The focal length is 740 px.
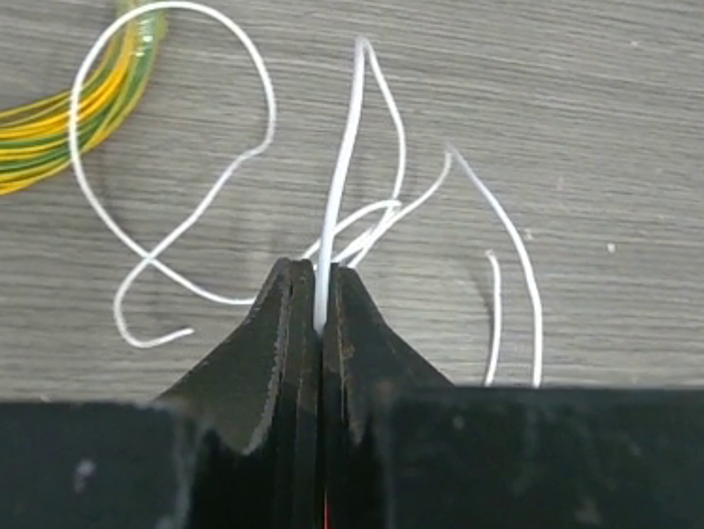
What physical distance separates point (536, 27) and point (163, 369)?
17.6 cm

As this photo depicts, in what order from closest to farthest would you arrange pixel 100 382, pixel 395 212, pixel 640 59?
pixel 100 382 < pixel 395 212 < pixel 640 59

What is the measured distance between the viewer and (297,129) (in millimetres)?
243

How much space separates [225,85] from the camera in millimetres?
236

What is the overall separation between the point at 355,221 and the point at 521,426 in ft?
0.71

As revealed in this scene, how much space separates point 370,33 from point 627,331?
145 millimetres

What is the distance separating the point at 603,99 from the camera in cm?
27.3

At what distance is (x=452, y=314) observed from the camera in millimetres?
262

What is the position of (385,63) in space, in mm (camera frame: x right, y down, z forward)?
(12, -69, 250)

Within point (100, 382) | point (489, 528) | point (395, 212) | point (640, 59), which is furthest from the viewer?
point (640, 59)

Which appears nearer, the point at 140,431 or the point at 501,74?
the point at 140,431

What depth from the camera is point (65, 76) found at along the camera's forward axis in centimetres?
22.2

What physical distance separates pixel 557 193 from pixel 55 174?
0.566 feet

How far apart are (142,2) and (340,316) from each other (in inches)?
5.82

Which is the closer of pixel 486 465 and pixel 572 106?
pixel 486 465

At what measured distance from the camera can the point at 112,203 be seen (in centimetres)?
22.9

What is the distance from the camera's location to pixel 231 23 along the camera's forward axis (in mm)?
235

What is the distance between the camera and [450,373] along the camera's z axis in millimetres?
263

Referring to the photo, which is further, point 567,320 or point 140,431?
point 567,320

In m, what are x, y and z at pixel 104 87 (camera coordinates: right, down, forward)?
(-0.074, -0.053, 0.216)

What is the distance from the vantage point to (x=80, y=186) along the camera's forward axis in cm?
22.6

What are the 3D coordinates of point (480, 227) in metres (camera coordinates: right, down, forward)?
(0.045, -0.013, 0.263)

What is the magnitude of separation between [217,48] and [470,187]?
0.325 feet
